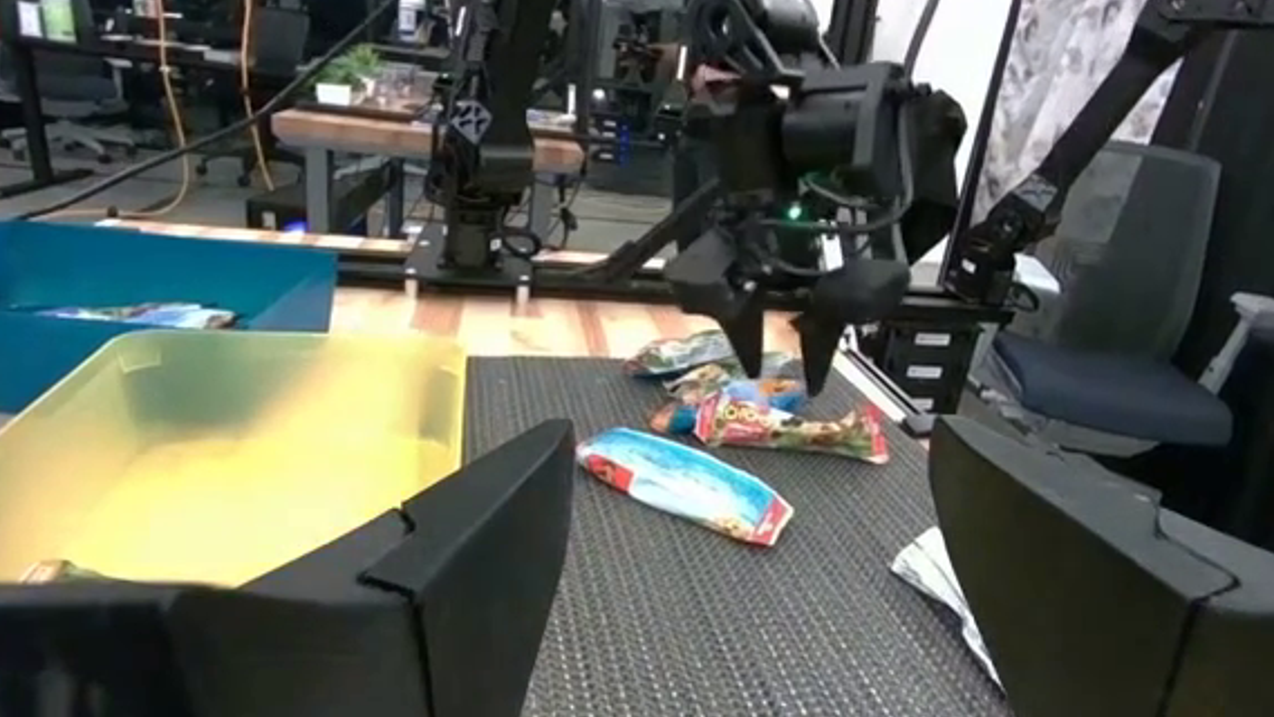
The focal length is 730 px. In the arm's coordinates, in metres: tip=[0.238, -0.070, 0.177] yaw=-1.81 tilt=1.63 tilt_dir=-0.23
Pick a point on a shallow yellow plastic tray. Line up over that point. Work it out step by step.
Shallow yellow plastic tray: pixel (218, 447)
Spot straight below the gripper: below the image
Error right in the image ≈ -0.269 m
Error up in the image ≈ 0.284 m
Image right, in the arm's axes = (cos(yaw), sin(yaw)) = (cos(-1.81), sin(-1.81)) = (-0.237, -0.972)
Image up, in the arm's axes = (-sin(yaw), cos(yaw)) = (0.972, -0.237)
Move = error right × image right + error up × image up = -0.269 × (-0.237, -0.972) + 0.284 × (0.972, -0.237) = (0.340, 0.194) m
New position = tip + move = (0.238, -0.070) + (0.340, 0.194) = (0.578, 0.124) m
Length of the move = √(0.340² + 0.194²) = 0.391 m
Lined up before moving (within 0.02 m)? 0.391 ≥ 0.02, so no
